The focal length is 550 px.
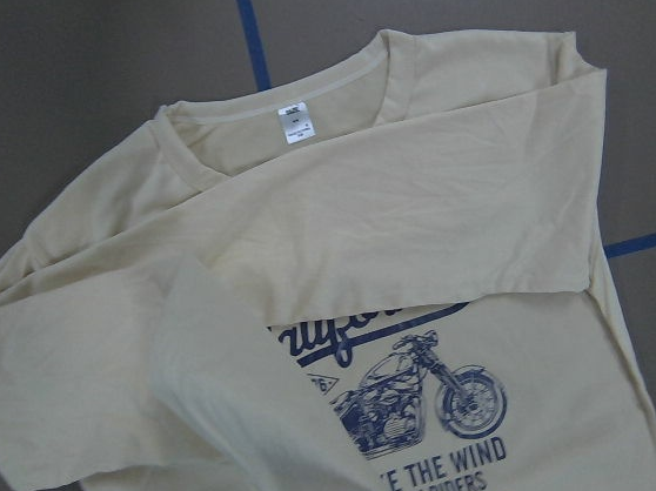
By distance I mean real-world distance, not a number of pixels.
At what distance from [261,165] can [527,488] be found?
309 mm

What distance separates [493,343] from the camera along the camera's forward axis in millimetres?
399

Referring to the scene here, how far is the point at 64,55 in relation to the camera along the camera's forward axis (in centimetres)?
39.4

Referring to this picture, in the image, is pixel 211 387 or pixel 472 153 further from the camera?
pixel 472 153

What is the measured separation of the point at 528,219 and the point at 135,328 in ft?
0.949

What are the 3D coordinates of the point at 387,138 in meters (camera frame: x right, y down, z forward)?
(0.043, -0.078, 0.396)

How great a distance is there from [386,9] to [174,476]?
360 mm

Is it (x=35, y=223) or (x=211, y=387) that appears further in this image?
(x=35, y=223)

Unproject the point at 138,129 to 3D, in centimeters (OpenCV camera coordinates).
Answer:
(-13.5, -8.2, 39.3)

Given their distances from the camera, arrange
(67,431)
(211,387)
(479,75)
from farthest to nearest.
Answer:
(479,75), (67,431), (211,387)

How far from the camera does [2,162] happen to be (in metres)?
0.396

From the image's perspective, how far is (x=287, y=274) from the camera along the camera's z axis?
0.398m

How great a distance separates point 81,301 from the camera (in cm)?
38.5

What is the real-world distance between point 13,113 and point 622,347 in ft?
1.550

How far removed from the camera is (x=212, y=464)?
0.372 metres

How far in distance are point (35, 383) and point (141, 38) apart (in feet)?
0.824

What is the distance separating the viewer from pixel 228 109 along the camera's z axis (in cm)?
39.5

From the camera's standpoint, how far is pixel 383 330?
0.400 m

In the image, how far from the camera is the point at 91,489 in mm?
380

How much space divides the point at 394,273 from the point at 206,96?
0.186m

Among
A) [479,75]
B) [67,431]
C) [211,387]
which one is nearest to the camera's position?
[211,387]

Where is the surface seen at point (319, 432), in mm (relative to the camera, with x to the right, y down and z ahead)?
(-3, 68, 199)
